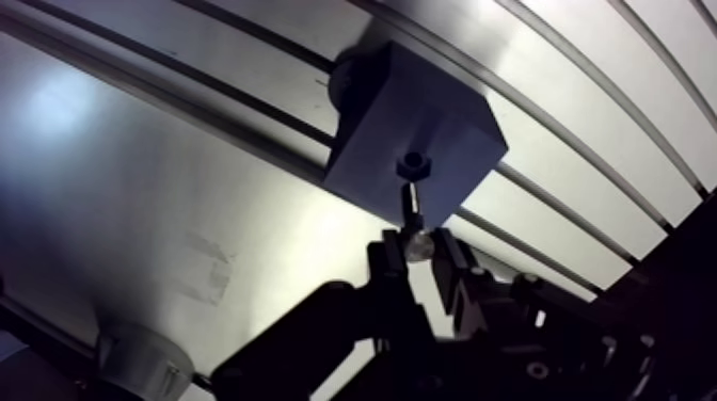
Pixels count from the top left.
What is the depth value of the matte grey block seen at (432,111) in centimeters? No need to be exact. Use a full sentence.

The depth of the matte grey block seen at (432,111) is 19cm.

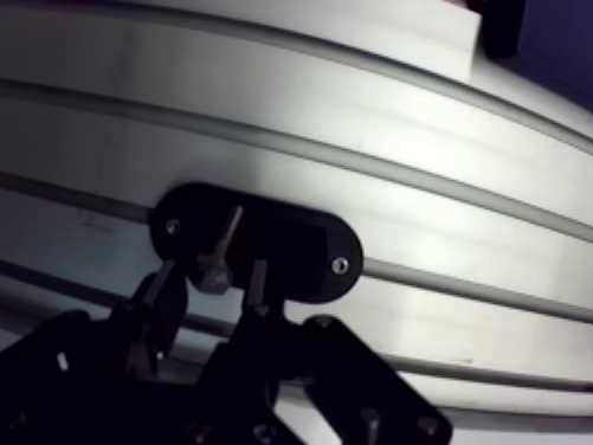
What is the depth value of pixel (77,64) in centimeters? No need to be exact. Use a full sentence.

The depth of pixel (77,64) is 20cm.

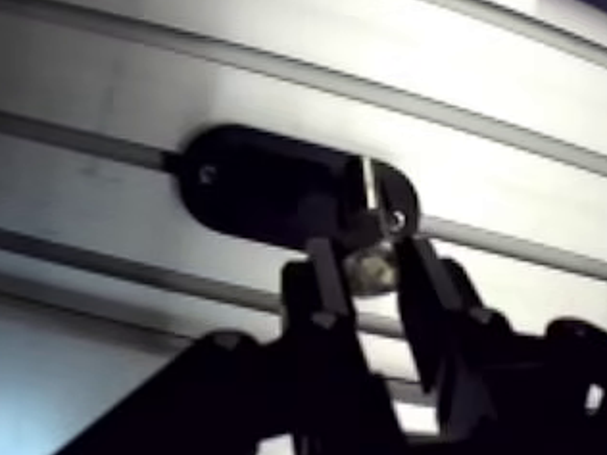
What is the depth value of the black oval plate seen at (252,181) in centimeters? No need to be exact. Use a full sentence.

The depth of the black oval plate seen at (252,181) is 30cm.

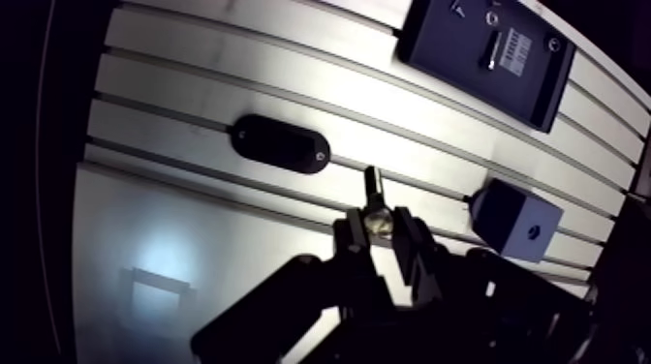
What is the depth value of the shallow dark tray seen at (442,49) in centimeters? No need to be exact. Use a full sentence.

The depth of the shallow dark tray seen at (442,49) is 36cm.

